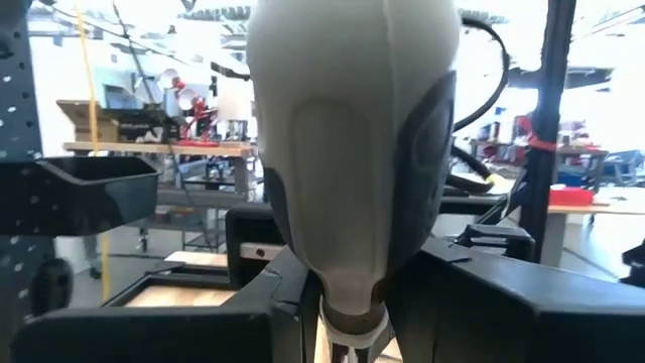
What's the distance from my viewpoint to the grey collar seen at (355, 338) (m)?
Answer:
From the lens, the grey collar seen at (355, 338) is about 0.092 metres away.
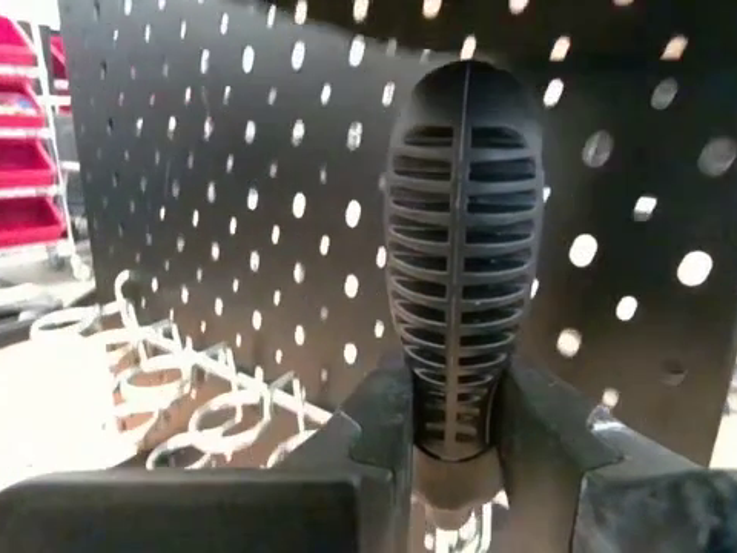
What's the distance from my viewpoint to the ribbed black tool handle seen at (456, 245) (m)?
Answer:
From the lens, the ribbed black tool handle seen at (456, 245) is about 0.078 metres away.
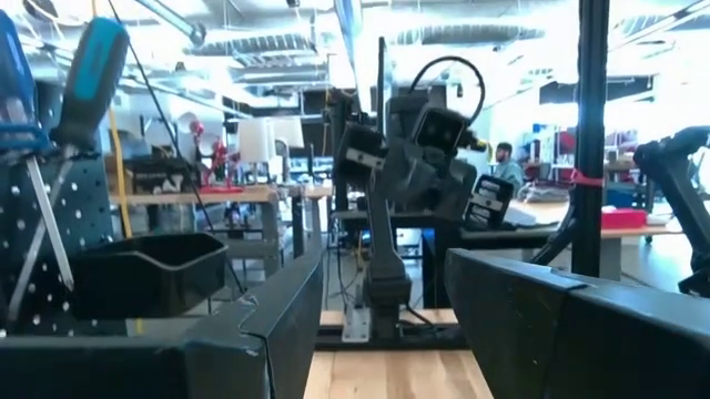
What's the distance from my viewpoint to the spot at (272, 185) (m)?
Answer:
From the lens, the spot at (272, 185) is about 2.251 metres away.
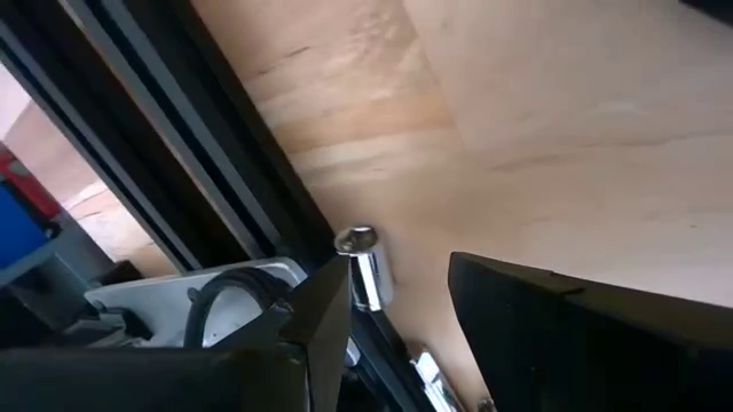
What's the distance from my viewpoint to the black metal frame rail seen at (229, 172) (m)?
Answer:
From the lens, the black metal frame rail seen at (229, 172) is about 0.112 metres away.
